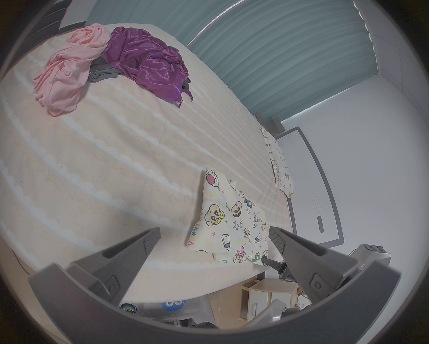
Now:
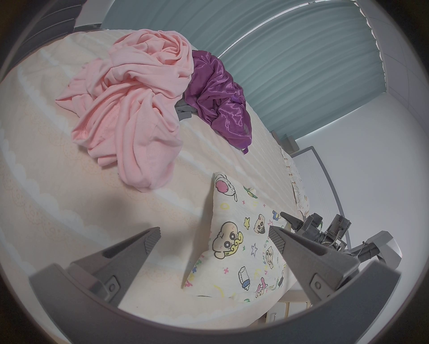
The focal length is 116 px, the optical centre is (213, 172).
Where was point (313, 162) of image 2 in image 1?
[299, 142]
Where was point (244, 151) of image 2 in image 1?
[179, 106]
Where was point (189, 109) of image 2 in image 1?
[115, 71]
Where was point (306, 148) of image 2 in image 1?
[292, 129]
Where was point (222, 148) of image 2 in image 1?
[142, 97]
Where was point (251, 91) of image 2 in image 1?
[229, 71]
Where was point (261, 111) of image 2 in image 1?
[243, 92]
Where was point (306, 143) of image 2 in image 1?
[292, 124]
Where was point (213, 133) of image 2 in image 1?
[136, 87]
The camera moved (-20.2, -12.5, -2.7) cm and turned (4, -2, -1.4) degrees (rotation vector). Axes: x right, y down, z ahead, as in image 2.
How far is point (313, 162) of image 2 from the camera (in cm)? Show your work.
In image 1: (299, 142)
Lens distortion: too large to triangulate
Depth ≈ 127.6 cm
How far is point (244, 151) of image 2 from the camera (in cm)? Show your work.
In image 1: (179, 106)
Lens distortion: too large to triangulate
Depth ≈ 39.0 cm
